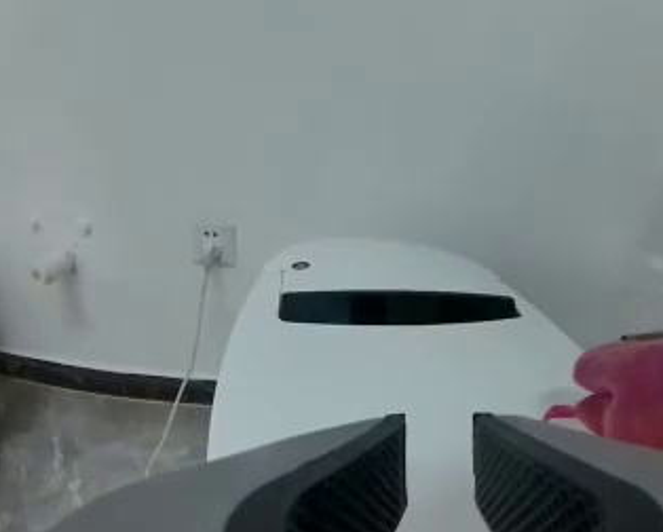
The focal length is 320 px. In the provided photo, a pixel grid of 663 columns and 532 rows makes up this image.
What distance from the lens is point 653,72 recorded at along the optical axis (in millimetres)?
441

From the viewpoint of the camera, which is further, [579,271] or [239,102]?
[579,271]

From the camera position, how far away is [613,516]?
0.109 ft

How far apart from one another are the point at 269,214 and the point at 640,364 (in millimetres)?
590

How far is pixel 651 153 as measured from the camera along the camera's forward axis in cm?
52.7

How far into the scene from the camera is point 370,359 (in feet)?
0.970

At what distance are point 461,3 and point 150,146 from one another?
60.8cm

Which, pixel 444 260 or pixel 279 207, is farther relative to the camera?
pixel 279 207

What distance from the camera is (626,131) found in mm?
512

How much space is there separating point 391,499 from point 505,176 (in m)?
0.645

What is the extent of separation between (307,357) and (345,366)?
0.036 meters

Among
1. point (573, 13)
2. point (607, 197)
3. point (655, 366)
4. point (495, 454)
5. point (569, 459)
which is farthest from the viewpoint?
point (607, 197)

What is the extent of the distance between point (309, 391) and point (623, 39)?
911mm

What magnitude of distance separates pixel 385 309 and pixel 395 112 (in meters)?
0.378

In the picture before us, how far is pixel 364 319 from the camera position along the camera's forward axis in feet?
1.111

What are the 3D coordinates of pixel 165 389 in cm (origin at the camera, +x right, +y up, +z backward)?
(-42.7, -30.1, -78.3)

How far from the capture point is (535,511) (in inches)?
2.34

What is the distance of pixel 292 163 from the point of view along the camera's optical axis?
0.574 metres

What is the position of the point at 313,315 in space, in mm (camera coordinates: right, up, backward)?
(-19, -51, -337)

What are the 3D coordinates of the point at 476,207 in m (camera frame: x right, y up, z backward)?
(0.293, 0.124, -0.604)

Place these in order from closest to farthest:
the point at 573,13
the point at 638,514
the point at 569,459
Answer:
the point at 638,514, the point at 569,459, the point at 573,13

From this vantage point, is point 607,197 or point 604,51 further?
point 607,197

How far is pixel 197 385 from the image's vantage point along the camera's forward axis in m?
0.780
